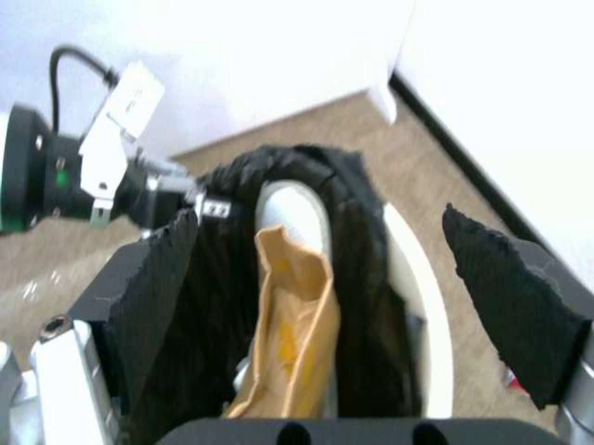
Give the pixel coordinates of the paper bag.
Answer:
(297,333)

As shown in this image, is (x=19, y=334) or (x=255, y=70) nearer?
(x=19, y=334)

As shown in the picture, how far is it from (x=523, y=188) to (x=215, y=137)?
2.855ft

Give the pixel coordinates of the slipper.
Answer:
(291, 211)

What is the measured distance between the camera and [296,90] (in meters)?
0.914

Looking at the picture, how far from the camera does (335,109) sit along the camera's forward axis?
1.037 meters

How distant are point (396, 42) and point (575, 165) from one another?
57.6cm

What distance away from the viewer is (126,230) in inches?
27.54

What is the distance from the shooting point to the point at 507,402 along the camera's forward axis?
2.182 feet

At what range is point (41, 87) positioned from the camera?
1.865ft

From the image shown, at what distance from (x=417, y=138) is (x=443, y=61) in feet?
0.626

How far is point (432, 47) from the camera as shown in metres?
0.966

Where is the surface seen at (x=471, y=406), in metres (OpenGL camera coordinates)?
(0.379, -0.303, -0.650)

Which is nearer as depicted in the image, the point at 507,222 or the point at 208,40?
the point at 208,40

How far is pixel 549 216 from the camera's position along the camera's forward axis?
31.52 inches

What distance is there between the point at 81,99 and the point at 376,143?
0.793m

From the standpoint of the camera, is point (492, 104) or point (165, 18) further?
point (492, 104)

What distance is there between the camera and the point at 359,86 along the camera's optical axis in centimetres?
105.7

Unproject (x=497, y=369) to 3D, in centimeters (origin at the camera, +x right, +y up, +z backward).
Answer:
(46.7, -26.0, -69.6)
